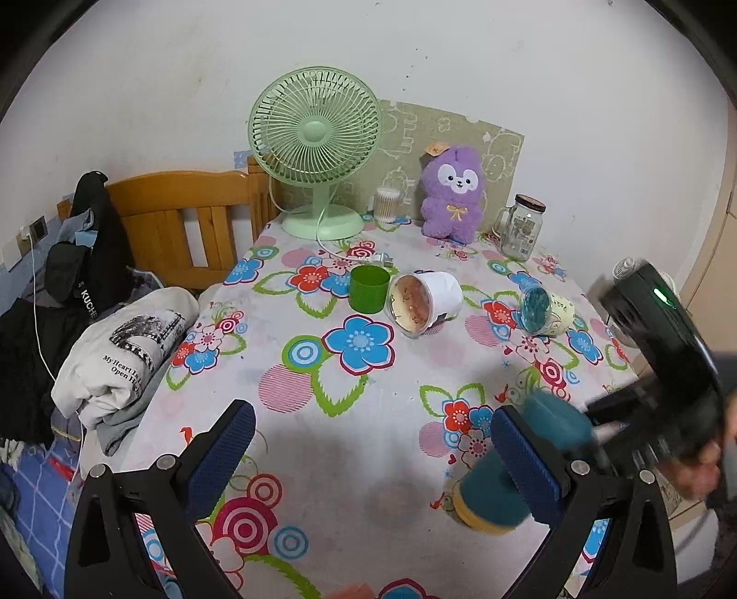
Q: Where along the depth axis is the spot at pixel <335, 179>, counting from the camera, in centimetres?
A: 43.7 cm
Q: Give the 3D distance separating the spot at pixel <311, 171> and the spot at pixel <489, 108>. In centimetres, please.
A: 43.4 cm
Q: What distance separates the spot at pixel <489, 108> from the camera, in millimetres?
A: 458 mm
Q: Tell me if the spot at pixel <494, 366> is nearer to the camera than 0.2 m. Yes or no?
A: No
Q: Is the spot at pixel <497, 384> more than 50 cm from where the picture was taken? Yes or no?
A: No
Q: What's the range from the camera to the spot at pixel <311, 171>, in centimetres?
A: 40.3 cm
